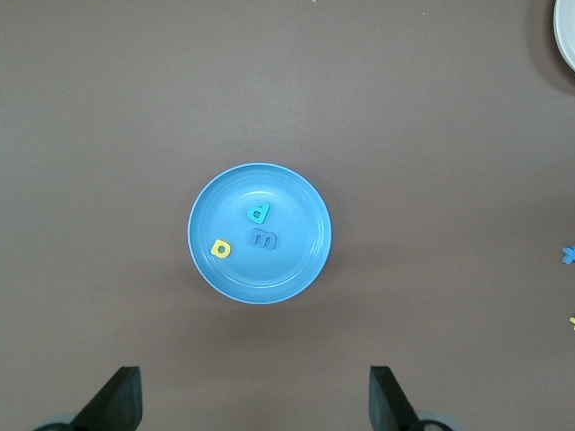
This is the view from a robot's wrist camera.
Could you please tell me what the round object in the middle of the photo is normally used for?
Serving or holding food

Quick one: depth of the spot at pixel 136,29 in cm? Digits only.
52.2

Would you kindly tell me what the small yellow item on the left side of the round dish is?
A yellow toy letter

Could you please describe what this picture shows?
A blue plate holding three colourful plastic letters sits on a plain grey-brown surface, with dark gripper fingers at the bottom and parts of other items at the right edge.

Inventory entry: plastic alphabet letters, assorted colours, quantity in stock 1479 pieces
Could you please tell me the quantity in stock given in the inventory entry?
The quantity in stock is 1479 pieces.

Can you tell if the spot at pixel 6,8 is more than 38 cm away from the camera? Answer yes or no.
Yes.

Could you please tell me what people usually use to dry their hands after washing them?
A towel

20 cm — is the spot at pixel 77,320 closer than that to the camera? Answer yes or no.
No.

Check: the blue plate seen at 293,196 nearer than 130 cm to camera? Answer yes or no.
Yes.

